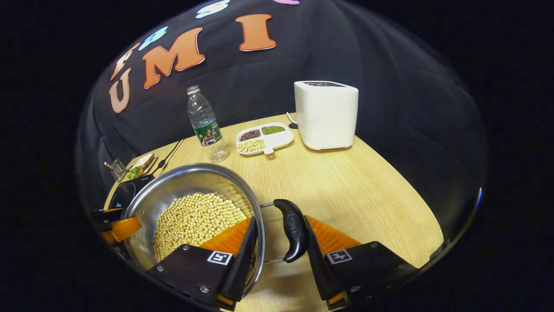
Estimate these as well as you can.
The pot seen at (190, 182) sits 8.3 inches from the camera.
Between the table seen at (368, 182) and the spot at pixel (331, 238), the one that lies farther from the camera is the table seen at (368, 182).
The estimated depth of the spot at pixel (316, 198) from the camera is 8.0 inches.
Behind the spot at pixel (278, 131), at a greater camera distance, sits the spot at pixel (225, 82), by 3.5 inches.
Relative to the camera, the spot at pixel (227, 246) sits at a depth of 3.2 inches.
